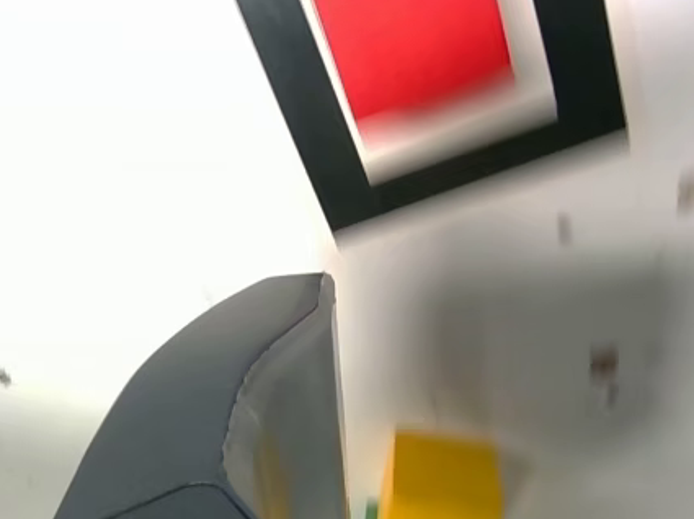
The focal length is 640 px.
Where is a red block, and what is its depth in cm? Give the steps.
Position in the image: (409, 18)
Edge pixels: (329, 44), (498, 7)
Apparent span = √((498 − 329)² + (44 − 7)²) = 173 px
Actual span ≈ 4.9 cm
Distance from the camera = focal length × actual span / apparent span = 640 × 4.9 / 173 = 18.1 cm
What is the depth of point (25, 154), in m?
0.216
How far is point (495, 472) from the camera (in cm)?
25.1
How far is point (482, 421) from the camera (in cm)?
24.9
